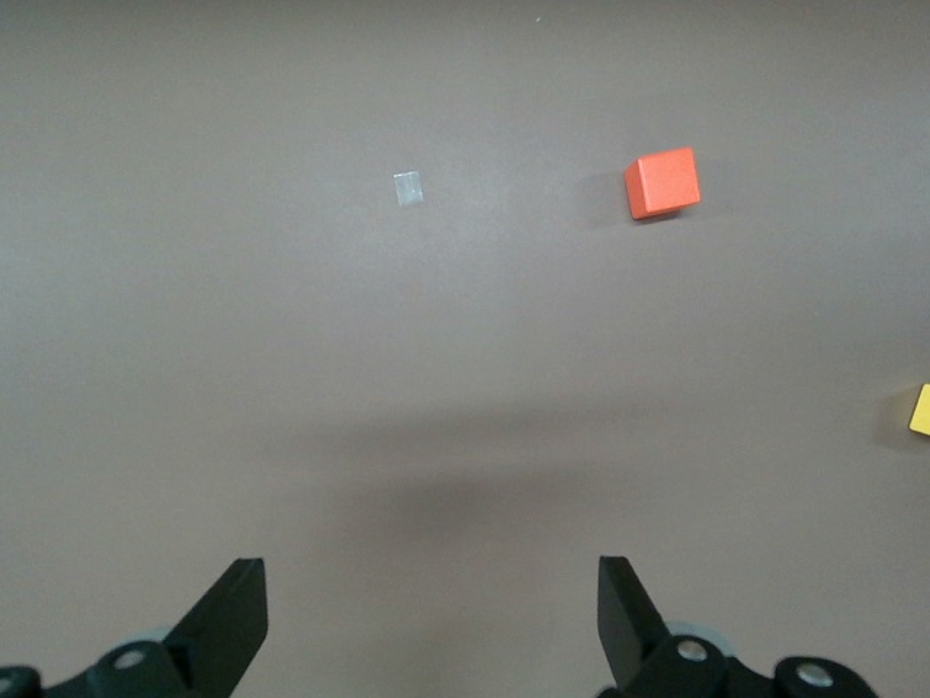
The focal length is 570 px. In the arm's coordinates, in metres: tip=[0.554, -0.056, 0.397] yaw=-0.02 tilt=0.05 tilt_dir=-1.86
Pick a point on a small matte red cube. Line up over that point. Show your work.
Small matte red cube: pixel (660, 178)
Where the gripper would land: (464, 364)
Gap right in the image: about 0.179 m
Gap up in the image: about 0.171 m
Image right, in the arm's axes = (cos(yaw), sin(yaw)) = (cos(-0.02), sin(-0.02)) = (1.000, -0.020)
Image up, in the arm's axes = (-sin(yaw), cos(yaw)) = (0.020, 1.000)
Move = gap right * image right + gap up * image up = 0.179 * (1.000, -0.020) + 0.171 * (0.020, 1.000) = (0.182, 0.167) m
Target = tip + move = (0.554, -0.056) + (0.182, 0.167) = (0.736, 0.111) m
Length of the move = sqrt(0.182^2 + 0.167^2) = 0.247 m
Lined up before moving (within 0.02 m)? 0.247 >= 0.02, so no
